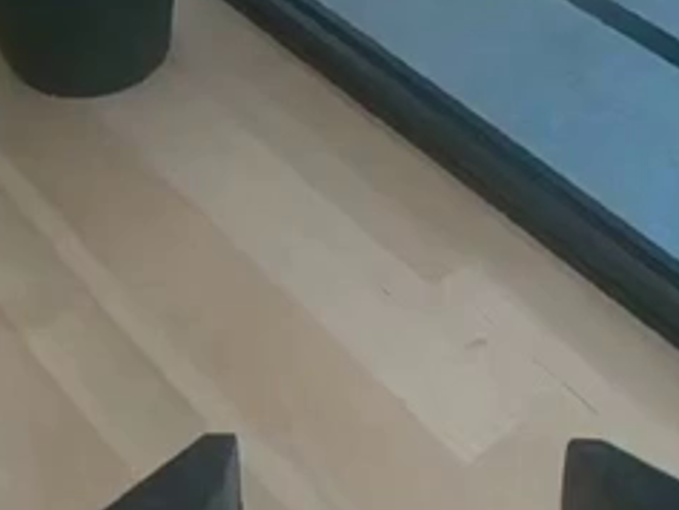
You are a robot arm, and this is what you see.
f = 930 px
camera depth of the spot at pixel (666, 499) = 8.3cm.
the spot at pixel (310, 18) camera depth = 46.0cm.
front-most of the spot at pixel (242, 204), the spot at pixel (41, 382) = The spot at pixel (41, 382).
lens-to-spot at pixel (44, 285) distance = 36.9cm.
